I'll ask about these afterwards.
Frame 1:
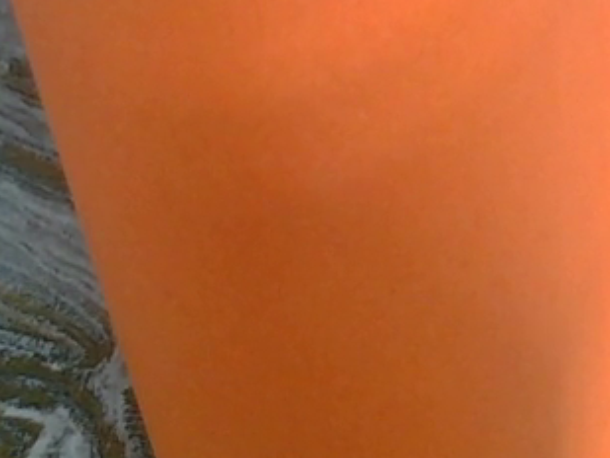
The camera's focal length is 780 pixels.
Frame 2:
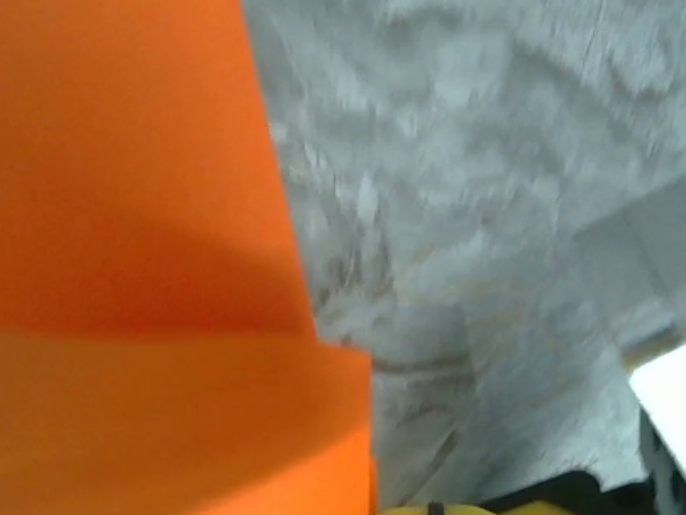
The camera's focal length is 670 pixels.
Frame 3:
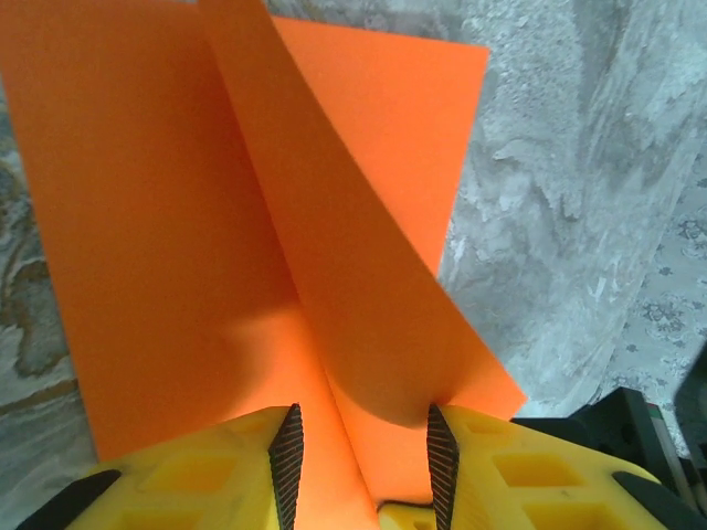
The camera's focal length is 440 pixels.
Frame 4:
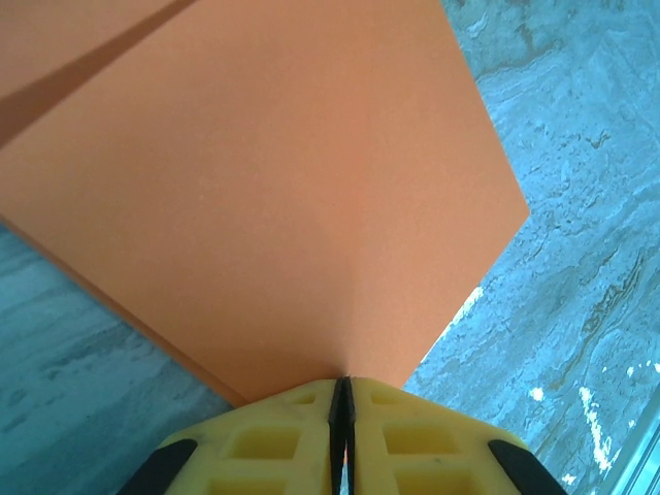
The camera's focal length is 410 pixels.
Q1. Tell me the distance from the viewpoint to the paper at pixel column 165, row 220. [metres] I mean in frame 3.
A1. It's roughly 0.070 metres from the lens.

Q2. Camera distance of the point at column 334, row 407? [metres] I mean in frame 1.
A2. Roughly 0.086 metres from the viewpoint.

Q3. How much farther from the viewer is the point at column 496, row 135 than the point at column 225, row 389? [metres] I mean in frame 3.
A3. 0.046 metres behind.

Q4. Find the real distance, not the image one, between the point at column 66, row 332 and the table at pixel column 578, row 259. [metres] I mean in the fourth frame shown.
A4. Around 0.154 metres, point to point.

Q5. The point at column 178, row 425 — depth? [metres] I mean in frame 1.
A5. The point at column 178, row 425 sits about 0.084 metres away.

